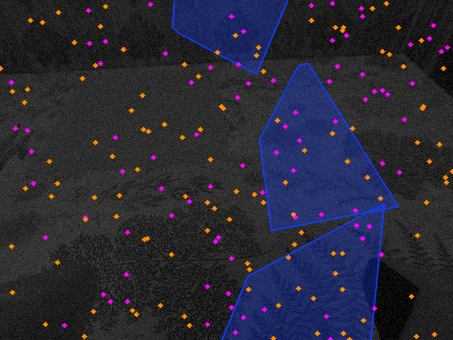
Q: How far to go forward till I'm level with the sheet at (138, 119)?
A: Close to 237 mm.
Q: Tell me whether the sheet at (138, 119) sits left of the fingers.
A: Yes
